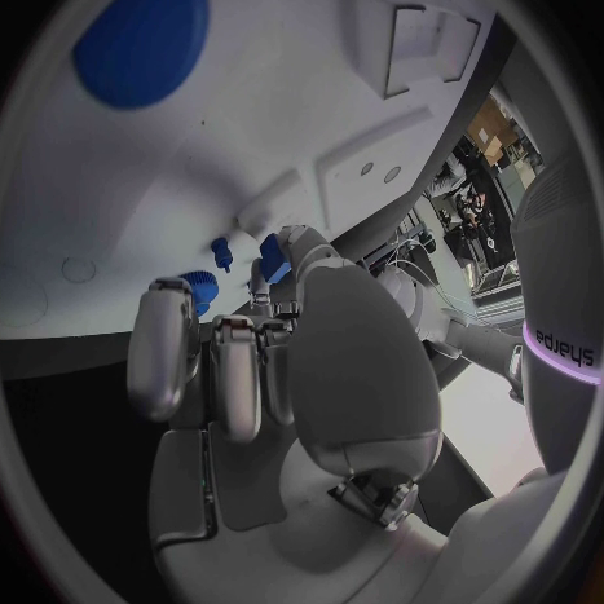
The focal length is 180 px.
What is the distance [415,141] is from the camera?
11.8 cm

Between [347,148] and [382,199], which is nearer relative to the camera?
[347,148]

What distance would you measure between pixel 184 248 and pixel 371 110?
14.9 cm

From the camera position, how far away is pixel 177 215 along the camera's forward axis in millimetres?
79

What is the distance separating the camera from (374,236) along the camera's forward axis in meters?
0.414

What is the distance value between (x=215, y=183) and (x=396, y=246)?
4.889 feet

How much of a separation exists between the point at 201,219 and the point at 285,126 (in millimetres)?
67

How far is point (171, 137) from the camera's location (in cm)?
4.1

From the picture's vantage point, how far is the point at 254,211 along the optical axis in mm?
110

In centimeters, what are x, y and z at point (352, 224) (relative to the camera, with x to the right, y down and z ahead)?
(7.5, -9.2, 24.3)

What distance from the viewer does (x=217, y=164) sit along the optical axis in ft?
0.228

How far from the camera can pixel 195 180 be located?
6.9cm

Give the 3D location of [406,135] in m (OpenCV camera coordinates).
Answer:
(0.089, -0.111, 0.105)

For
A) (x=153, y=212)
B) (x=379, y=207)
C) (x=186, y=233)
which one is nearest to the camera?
(x=153, y=212)

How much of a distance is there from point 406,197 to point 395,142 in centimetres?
22.0

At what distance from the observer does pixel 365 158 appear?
0.112 m

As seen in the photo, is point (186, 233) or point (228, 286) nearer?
point (186, 233)

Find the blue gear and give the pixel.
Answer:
[140,42]
